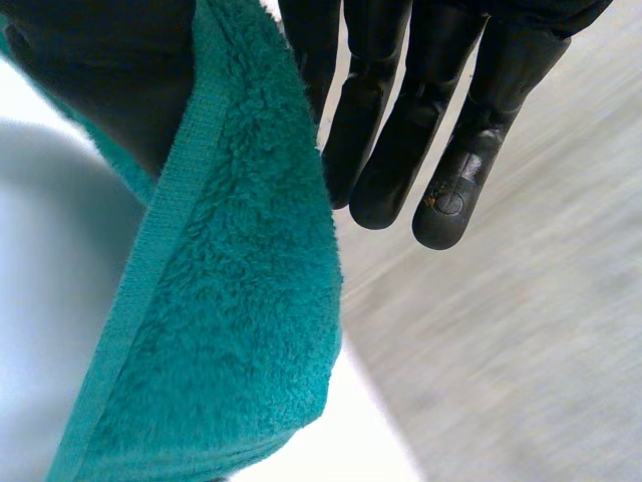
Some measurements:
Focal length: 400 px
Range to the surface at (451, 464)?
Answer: around 57.9 cm
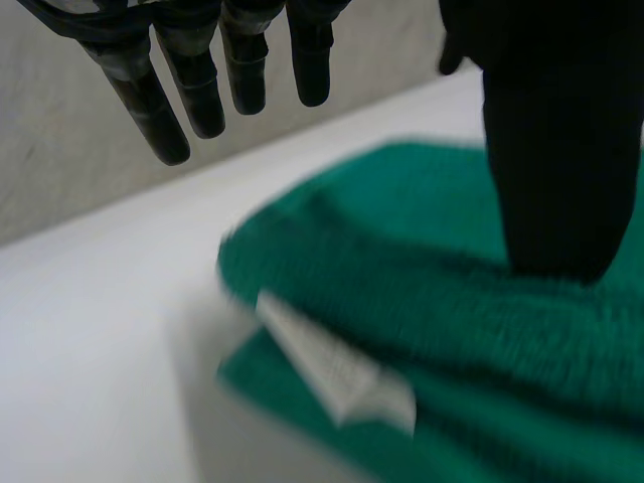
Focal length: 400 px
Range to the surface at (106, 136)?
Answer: around 54.3 cm
